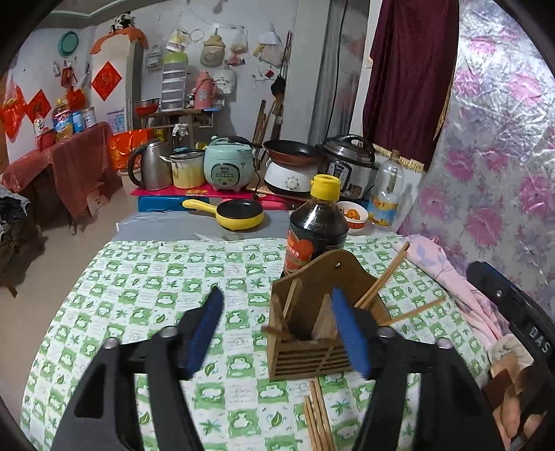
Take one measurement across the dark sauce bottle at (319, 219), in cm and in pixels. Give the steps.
Physical span ≈ 9.8 cm
Edge pixels: (314, 259), (325, 174)
Apparent span = √((325 - 314)² + (259 - 174)²) = 86 px
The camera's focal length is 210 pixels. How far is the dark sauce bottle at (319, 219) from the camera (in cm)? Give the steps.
Distance from the camera = focal length × physical span / apparent span = 210 × 9.8 / 86 = 23.9 cm
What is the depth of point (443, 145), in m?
0.466
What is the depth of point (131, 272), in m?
0.413
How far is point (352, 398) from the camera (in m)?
0.242
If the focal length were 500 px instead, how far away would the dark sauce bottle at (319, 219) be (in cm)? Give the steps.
Distance from the camera = focal length × physical span / apparent span = 500 × 9.8 / 86 = 57.0 cm
